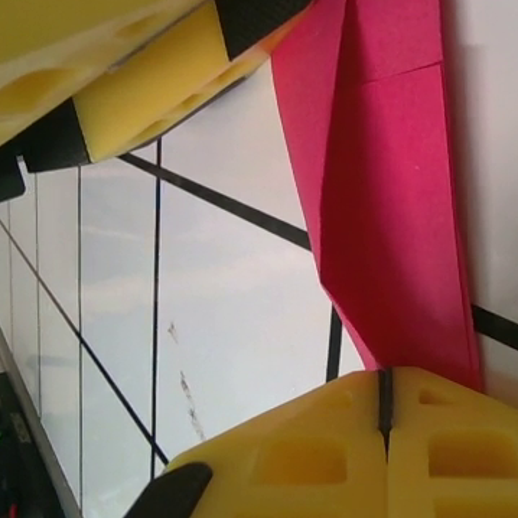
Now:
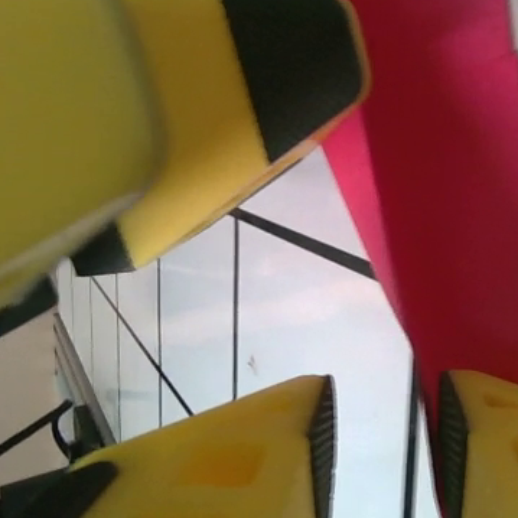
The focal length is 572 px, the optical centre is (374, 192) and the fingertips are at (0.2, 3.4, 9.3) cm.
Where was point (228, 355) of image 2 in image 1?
[149, 323]
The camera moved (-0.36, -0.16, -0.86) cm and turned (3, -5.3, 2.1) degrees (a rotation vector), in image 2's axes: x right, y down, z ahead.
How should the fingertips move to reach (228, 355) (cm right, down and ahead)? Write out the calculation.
In image 1: (149, 323)
Lens distortion: small
Corrected for the turn = (149, 323) rotated by (-3, 5.3, -2.1) degrees = (211, 357)
Parallax in x = 211 - 228 = -17 px
Pixels from centre = 211 - 374 = -163 px
Depth = (focal length * move right - pixels from centre * move ahead) / parallax = (572 * (-0.36) - (-163) * (-0.86)) / (-17) = (-205.92 - 140.18) / (-17) = -346.1 / (-17) = 20.4 cm
Right of the camera = (x - centre x) * depth / focal length = (228 - 374) * 20.4 / 572 = -5.2 cm
Down from the camera = (y - centre y) * depth / focal length = (355 - 192) * 20.4 / 572 = 5.8 cm
From the fingertips = (right, down, depth) - fingertips = (-5.2, 5.8, 20.4) - (0.2, 3.4, 9.3) = (-5.4, 2.4, 11.1) cm
Between the fingers? no
